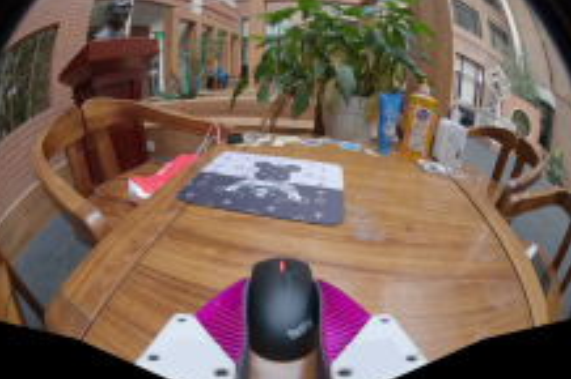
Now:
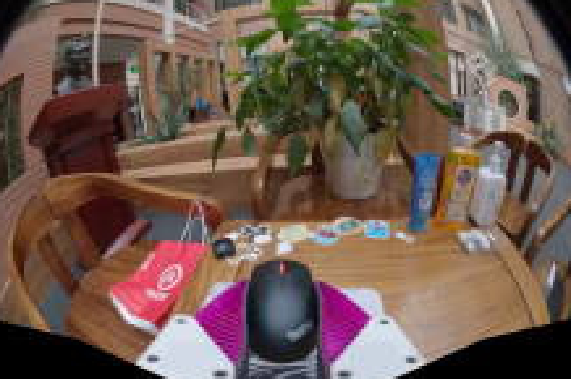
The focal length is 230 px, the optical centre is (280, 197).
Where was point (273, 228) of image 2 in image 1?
[273, 135]
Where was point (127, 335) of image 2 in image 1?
[133, 217]
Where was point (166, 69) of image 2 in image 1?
[190, 37]
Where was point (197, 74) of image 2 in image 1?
[220, 45]
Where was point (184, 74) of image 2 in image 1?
[207, 43]
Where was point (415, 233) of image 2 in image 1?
[381, 153]
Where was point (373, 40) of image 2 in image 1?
[376, 26]
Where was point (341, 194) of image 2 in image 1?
hidden
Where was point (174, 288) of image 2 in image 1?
hidden
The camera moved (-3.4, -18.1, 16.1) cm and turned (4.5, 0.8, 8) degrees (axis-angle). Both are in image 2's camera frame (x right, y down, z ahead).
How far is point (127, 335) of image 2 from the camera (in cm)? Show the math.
In image 1: (133, 217)
Lens distortion: too large to triangulate
Depth ≈ 38.0 cm
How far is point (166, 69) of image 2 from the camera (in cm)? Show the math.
In image 1: (190, 37)
Lens distortion: too large to triangulate
Depth ≈ 498.6 cm
